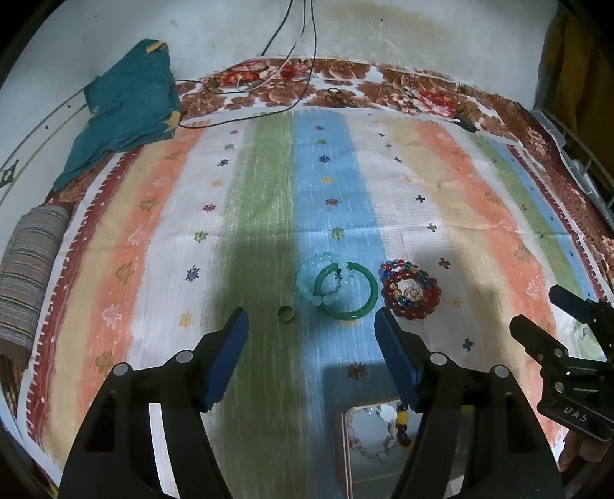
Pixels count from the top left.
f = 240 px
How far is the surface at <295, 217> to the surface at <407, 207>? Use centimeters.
17.2
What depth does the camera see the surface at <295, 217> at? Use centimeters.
32.8
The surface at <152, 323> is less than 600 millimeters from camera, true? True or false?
true
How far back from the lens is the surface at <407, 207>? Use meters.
0.339
